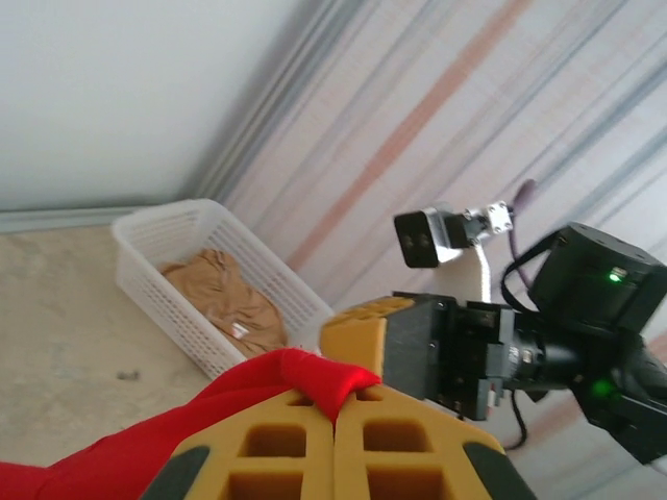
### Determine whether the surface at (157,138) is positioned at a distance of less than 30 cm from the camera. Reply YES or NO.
NO

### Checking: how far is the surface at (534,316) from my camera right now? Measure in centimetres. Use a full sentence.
The surface at (534,316) lies at roughly 28.8 cm from the camera.

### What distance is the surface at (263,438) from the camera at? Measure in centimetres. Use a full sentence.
The surface at (263,438) appears at a camera distance of 7.2 cm.

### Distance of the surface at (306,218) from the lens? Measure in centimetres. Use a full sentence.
Measured from the camera, the surface at (306,218) is 83.0 cm away.

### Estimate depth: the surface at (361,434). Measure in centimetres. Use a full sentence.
In camera coordinates, the surface at (361,434) has a depth of 6.7 cm.

